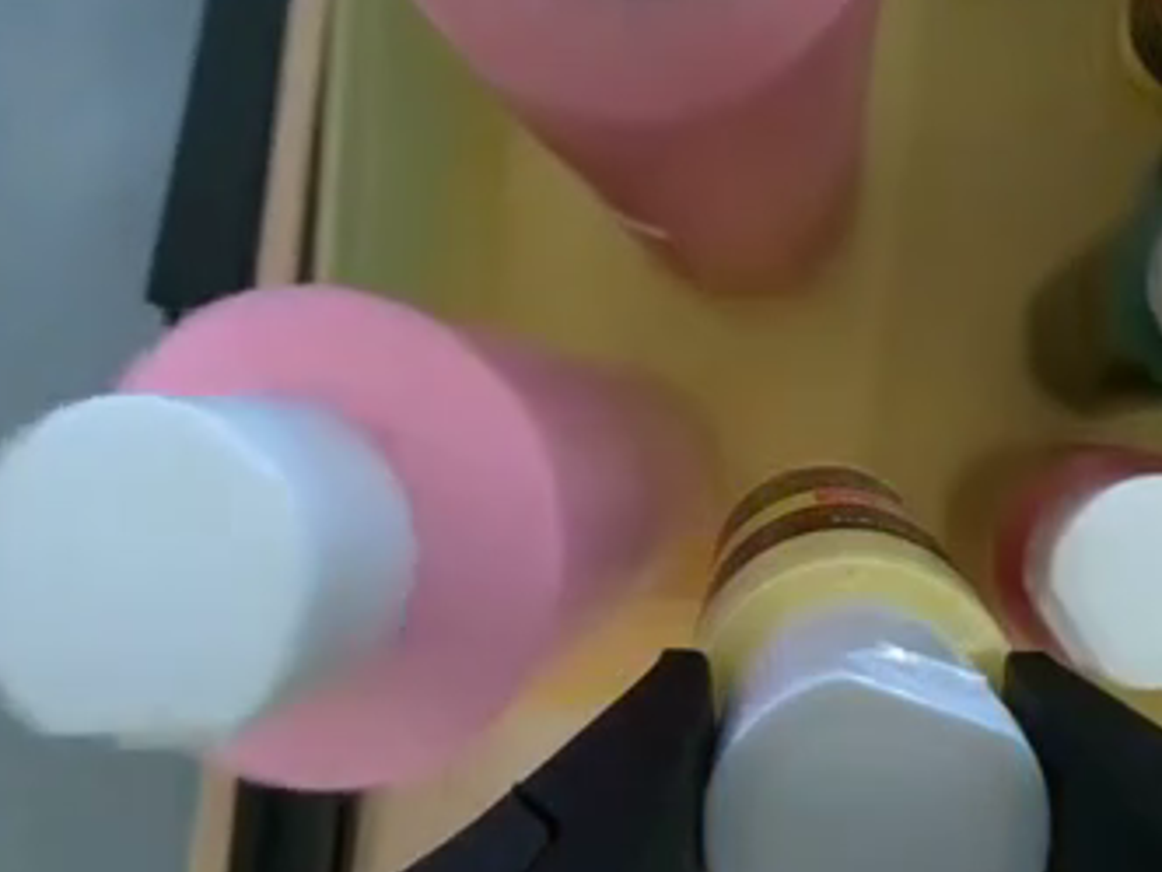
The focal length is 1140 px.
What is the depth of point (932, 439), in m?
0.24
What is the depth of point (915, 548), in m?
0.12
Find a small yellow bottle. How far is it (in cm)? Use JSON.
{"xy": [834, 565], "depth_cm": 10.9}
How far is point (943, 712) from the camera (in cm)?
8.4
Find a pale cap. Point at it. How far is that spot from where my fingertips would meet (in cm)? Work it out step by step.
Where the fingertips would meet: at (850, 703), depth ≈ 11.0 cm
Pale cap: at (876, 817), depth ≈ 8.5 cm
Forward = object depth − fingertip depth = 8.5 − 11.0 = -2.5 cm
Right of the fingertips ≈ 0.0 cm
Down from the fingertips ≈ 0.4 cm
Straight-line distance = √(forward² + right² + down²) = √((-2.5)² + 0.0² + 0.4²) = 2.5 cm
